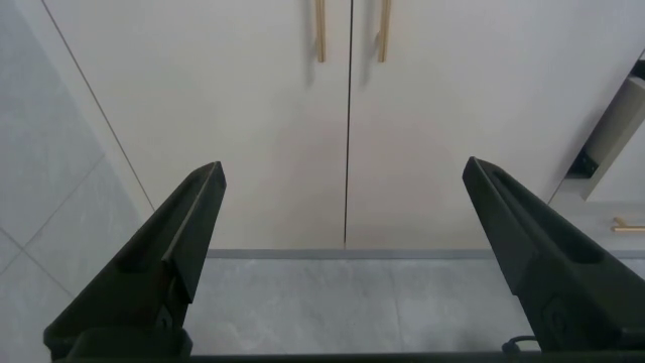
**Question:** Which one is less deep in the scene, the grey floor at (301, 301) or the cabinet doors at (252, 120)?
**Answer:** the cabinet doors

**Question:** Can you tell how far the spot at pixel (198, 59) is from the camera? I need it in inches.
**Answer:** 17.8 inches

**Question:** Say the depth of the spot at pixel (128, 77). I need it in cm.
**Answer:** 47.1 centimetres

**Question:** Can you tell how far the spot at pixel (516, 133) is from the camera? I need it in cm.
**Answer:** 53.0 centimetres

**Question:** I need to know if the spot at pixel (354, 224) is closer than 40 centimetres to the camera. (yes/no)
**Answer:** no

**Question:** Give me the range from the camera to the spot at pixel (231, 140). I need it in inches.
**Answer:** 21.4 inches

